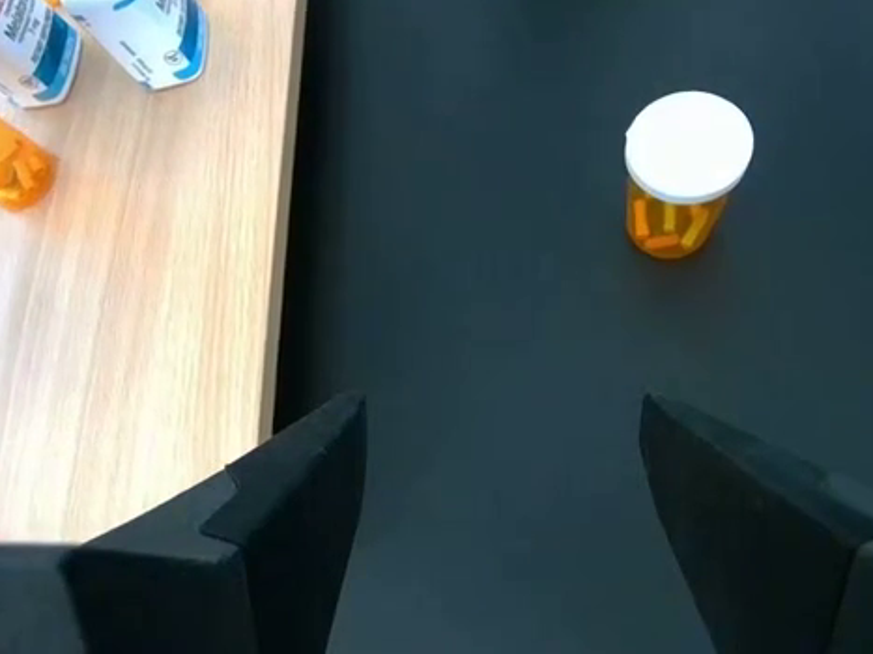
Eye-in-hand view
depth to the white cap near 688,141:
0.224 m.
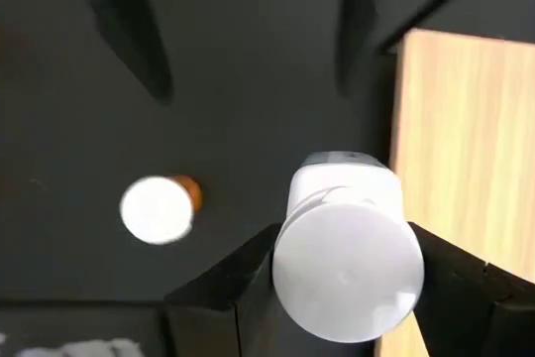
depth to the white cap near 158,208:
0.217 m.
